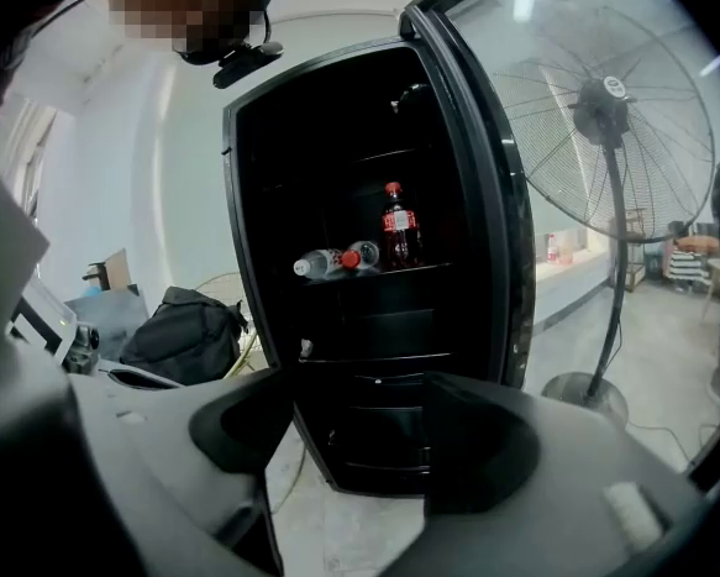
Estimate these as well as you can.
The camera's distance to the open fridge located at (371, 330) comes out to 22 inches.
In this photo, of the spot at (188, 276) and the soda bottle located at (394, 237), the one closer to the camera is the soda bottle located at (394, 237).
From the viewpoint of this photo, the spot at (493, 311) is 7 inches away.
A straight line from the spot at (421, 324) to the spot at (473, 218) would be 15 inches long.
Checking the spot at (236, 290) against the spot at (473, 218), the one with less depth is the spot at (473, 218).
